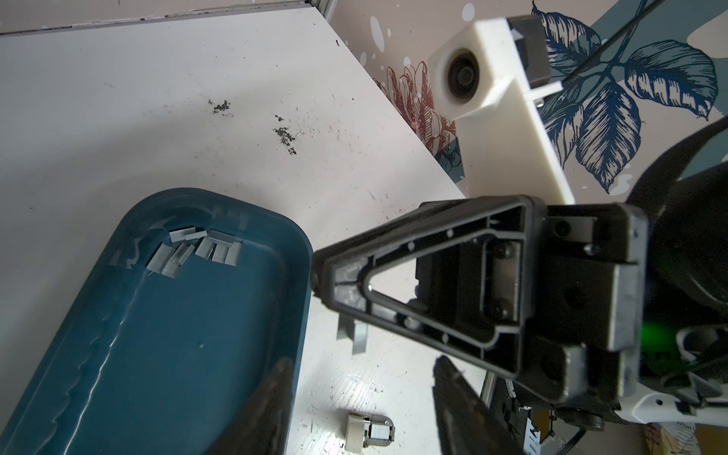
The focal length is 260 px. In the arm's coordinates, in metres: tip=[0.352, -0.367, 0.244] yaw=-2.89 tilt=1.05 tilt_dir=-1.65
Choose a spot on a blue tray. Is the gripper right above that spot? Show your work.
Blue tray: at (163, 351)
Spot straight below the gripper: (255, 371)
Offset right in the image ≈ -0.083 m
Offset up in the image ≈ 0.016 m
Image right, in the arm's axes = (cos(yaw), sin(yaw)) = (cos(-2.89), sin(-2.89)) = (-0.969, -0.249)
Image up, in the arm's axes = (-sin(yaw), cos(yaw)) = (0.249, -0.969)
Move = offset right * image right + offset up * image up = -0.083 * (-0.969, -0.249) + 0.016 * (0.249, -0.969) = (0.084, 0.005) m
Target = tip + move = (0.352, -0.367) + (0.084, 0.005) = (0.436, -0.362) m
Length of the move = sqrt(0.084^2 + 0.005^2) = 0.084 m
Lined up (within 0.02 m)? 0.084 >= 0.02, so no
